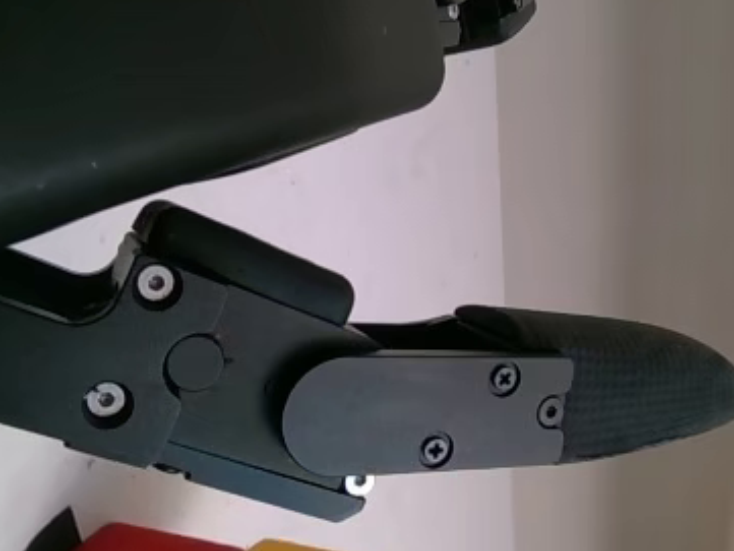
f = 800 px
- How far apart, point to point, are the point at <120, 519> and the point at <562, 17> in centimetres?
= 41.2
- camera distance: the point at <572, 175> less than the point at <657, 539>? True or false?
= True.
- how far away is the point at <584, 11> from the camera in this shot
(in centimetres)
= 50.6
